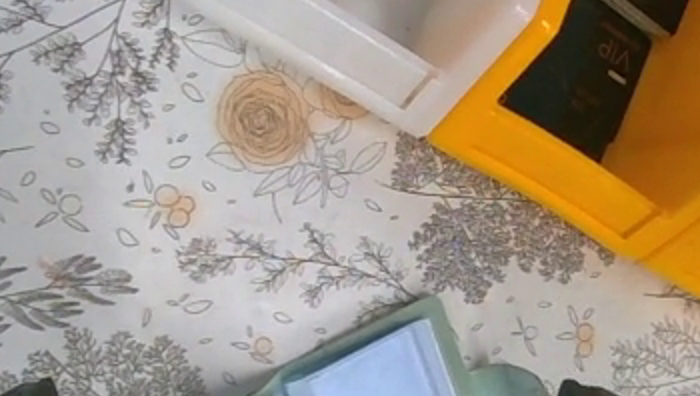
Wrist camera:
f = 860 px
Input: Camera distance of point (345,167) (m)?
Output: Looks like 0.369m.
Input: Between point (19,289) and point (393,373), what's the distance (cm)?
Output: Estimated: 15.4cm.
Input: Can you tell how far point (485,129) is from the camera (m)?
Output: Around 0.349m.
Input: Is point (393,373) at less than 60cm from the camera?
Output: yes
